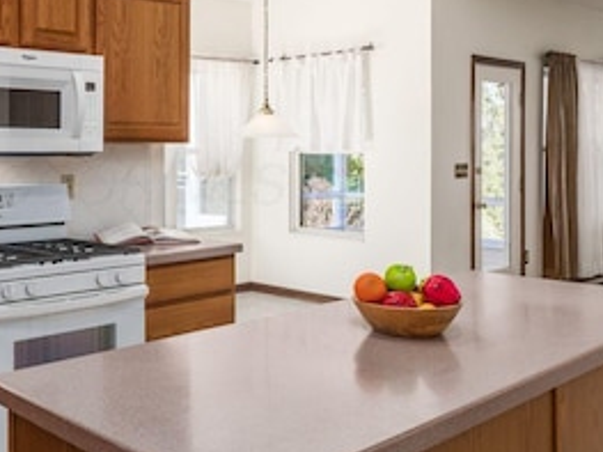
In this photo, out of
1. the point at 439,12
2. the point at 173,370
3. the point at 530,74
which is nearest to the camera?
the point at 173,370

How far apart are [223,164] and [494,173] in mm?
2320

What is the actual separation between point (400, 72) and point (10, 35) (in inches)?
152

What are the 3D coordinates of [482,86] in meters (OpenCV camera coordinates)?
(1.46, -1.18, 6.76)

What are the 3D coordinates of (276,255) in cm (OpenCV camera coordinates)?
(-27, 27, 725)

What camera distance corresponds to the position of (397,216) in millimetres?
6350

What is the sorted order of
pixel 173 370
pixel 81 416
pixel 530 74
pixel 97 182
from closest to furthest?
pixel 81 416
pixel 173 370
pixel 97 182
pixel 530 74

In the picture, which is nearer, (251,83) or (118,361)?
(118,361)

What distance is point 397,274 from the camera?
1917 millimetres

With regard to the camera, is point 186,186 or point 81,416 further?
point 186,186

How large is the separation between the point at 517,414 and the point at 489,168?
18.2 ft

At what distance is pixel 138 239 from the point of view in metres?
3.52

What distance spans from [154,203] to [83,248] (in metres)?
0.91

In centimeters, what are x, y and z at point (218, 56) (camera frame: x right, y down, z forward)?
(-76, -154, 684)

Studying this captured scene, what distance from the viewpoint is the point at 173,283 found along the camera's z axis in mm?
3357

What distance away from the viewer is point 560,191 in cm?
757

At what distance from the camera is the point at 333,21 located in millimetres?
6690

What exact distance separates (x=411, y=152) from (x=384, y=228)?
0.66 meters

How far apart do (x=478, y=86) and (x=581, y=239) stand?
2251mm

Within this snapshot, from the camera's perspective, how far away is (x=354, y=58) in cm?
648

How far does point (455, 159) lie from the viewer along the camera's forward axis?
6416 millimetres

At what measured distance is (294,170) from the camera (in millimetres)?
7082

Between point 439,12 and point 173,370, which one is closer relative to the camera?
point 173,370
